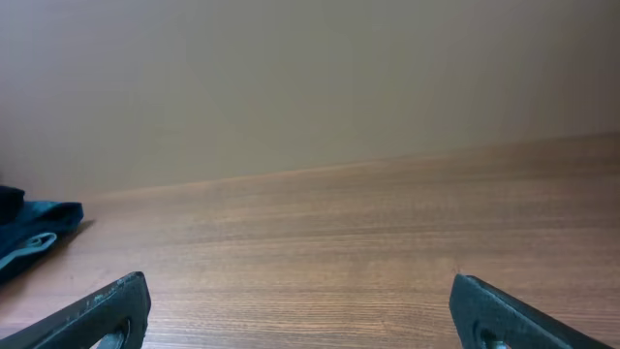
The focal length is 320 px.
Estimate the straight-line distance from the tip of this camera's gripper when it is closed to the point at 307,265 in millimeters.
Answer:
301

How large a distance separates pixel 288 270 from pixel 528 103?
1.566 feet

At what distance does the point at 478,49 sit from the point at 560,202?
0.845 feet

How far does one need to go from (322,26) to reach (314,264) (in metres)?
0.375

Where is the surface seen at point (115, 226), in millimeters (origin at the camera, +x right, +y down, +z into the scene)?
(-363, 100, 592)

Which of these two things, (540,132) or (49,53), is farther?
(49,53)

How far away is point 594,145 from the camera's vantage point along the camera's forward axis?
492 mm

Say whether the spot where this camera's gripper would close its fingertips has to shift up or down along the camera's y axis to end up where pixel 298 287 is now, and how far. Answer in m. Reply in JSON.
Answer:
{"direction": "down", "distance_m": 0.094}

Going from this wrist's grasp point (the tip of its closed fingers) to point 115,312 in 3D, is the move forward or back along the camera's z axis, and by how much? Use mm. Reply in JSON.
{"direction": "back", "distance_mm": 18}

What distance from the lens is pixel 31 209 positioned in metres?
0.566

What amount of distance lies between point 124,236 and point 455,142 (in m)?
0.616

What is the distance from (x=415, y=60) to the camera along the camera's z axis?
516mm

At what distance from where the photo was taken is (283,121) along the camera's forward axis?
60.8 cm

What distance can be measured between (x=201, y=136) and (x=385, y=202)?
40.1 centimetres

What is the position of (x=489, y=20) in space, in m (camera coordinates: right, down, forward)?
(0.276, -0.231, 0.471)

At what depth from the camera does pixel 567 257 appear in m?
0.315

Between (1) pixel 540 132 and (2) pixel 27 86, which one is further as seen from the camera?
(2) pixel 27 86

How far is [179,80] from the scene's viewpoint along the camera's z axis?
1.973ft

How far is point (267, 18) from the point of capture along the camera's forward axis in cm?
52.1

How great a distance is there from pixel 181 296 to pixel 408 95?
1.527 feet

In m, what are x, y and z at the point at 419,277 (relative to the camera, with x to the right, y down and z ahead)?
(0.119, 0.110, 0.331)

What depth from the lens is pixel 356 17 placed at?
1.640 ft

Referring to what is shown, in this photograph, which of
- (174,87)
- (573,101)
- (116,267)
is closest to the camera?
(116,267)

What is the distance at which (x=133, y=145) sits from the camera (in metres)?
0.694

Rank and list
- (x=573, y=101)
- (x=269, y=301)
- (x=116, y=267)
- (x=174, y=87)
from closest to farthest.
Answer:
(x=269, y=301)
(x=116, y=267)
(x=573, y=101)
(x=174, y=87)

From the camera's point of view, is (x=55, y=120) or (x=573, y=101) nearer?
(x=573, y=101)

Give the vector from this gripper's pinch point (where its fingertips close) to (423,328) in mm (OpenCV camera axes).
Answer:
(105, 103, 184)
